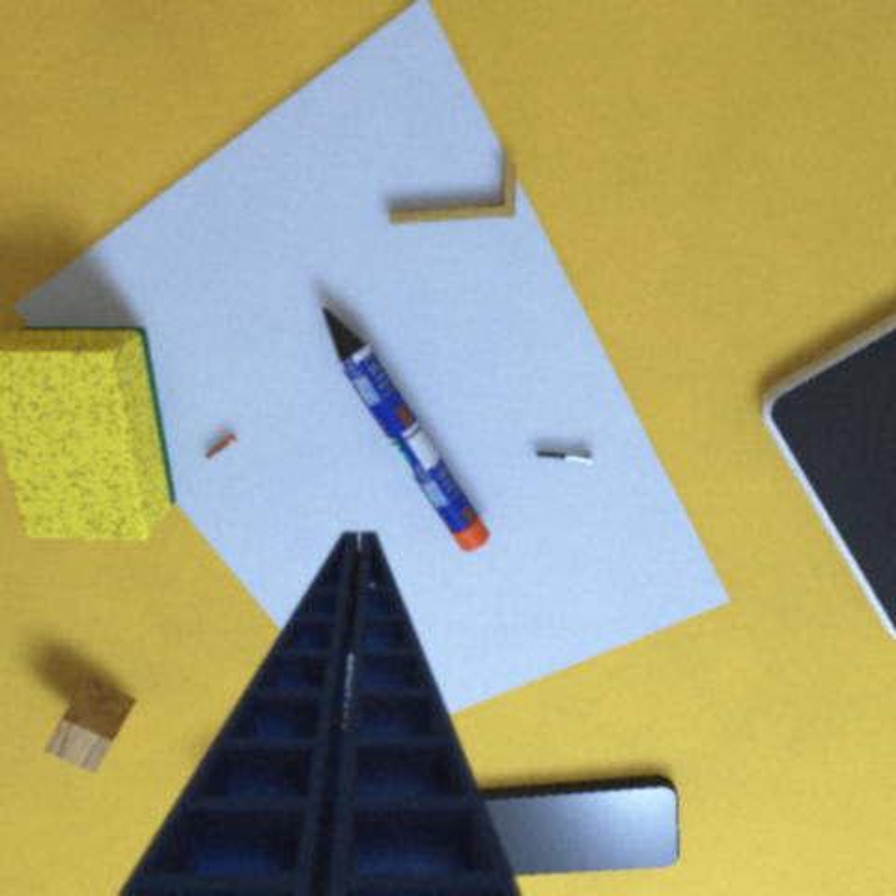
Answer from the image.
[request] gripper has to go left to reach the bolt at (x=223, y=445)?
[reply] Yes
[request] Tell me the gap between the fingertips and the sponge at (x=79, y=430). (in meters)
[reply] 0.153 m
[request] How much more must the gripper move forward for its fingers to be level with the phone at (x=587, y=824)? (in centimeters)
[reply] 11.3 cm
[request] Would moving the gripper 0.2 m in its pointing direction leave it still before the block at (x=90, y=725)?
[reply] No
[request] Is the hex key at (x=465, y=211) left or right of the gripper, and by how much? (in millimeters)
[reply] Right 37 mm
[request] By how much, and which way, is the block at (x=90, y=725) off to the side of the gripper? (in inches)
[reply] Left 6.1 in
